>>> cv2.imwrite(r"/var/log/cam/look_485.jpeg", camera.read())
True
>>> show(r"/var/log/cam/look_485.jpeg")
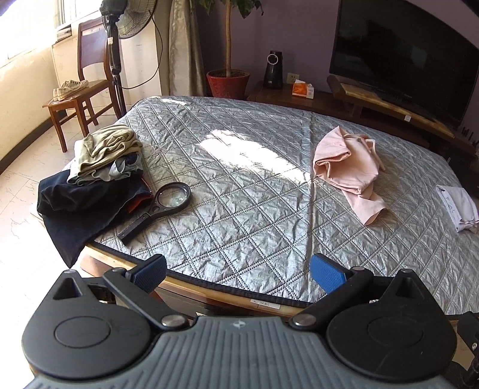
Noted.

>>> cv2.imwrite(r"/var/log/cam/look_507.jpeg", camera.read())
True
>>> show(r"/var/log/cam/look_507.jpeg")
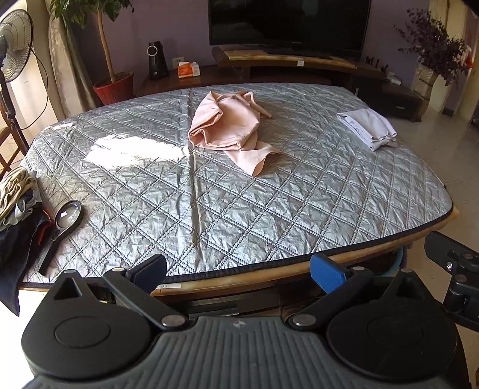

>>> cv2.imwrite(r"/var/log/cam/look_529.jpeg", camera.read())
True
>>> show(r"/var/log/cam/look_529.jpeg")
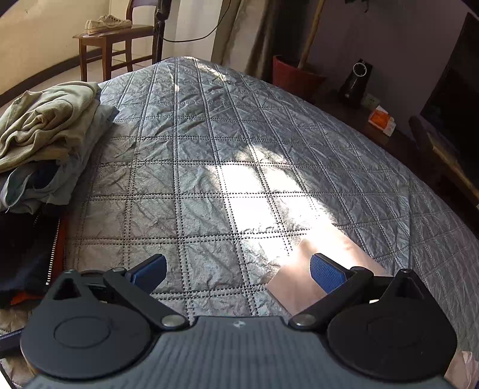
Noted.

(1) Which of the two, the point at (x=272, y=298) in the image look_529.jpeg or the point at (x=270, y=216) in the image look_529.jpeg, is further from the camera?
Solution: The point at (x=270, y=216) in the image look_529.jpeg.
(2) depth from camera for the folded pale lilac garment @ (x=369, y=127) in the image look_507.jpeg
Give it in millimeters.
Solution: 496 millimeters.
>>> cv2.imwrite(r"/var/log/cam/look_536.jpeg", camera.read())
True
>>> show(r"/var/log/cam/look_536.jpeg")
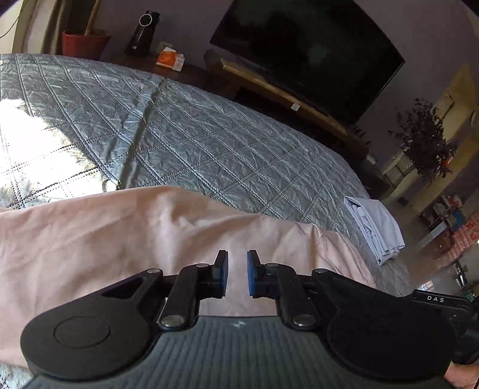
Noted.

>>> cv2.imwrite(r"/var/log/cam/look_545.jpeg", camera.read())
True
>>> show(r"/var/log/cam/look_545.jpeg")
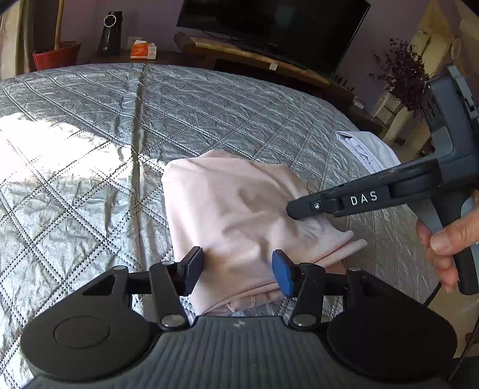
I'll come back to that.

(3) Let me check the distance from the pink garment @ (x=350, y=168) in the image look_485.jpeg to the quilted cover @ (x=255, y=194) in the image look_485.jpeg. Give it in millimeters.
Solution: 230 millimeters.
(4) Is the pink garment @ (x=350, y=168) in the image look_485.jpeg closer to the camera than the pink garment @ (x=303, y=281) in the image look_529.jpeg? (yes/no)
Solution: No.
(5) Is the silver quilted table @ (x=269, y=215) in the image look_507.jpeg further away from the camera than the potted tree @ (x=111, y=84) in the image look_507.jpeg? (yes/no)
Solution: No.
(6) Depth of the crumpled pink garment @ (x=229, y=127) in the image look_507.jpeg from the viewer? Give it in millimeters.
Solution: 462 millimeters.
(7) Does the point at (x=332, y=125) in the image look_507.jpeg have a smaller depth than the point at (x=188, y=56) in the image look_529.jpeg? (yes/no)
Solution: Yes.
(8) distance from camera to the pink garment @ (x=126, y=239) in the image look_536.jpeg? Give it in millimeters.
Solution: 164 millimeters.
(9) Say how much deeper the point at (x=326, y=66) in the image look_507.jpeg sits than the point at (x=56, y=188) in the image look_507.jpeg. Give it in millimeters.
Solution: 689 millimeters.
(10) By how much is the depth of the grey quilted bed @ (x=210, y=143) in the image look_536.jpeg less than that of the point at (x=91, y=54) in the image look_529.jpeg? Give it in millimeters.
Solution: 1008 millimeters.
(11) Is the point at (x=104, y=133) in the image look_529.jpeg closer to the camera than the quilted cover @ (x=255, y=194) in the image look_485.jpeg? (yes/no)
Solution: Yes.
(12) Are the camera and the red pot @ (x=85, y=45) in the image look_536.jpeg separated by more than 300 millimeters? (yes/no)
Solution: Yes.
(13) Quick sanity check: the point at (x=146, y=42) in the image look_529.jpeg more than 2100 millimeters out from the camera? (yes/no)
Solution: No.
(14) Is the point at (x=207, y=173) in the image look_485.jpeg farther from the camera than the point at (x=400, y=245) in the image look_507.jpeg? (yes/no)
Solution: Yes.
